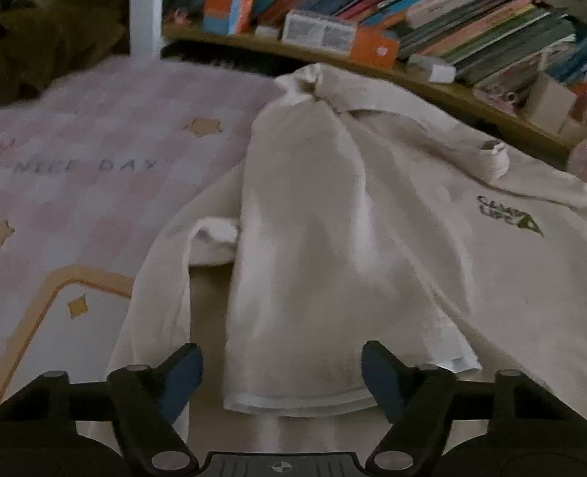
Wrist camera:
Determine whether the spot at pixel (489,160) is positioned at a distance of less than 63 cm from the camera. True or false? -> true
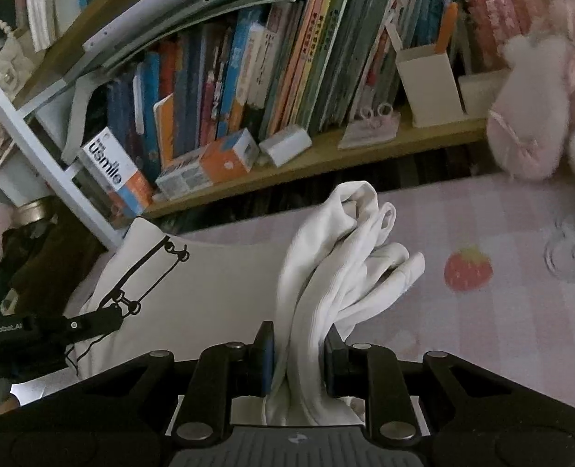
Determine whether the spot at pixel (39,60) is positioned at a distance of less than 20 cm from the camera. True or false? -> false
